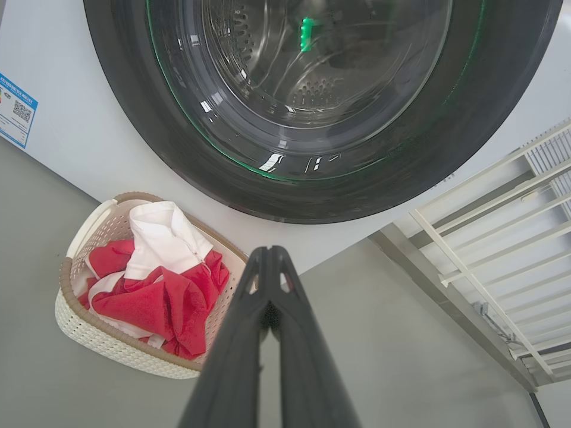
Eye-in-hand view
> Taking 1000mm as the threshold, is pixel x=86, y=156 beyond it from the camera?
no
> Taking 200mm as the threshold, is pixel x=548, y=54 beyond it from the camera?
yes
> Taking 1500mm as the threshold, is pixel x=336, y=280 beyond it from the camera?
no
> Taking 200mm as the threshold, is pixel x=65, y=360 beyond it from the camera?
yes
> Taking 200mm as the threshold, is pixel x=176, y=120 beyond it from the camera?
yes
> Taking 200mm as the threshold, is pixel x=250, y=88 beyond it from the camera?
yes
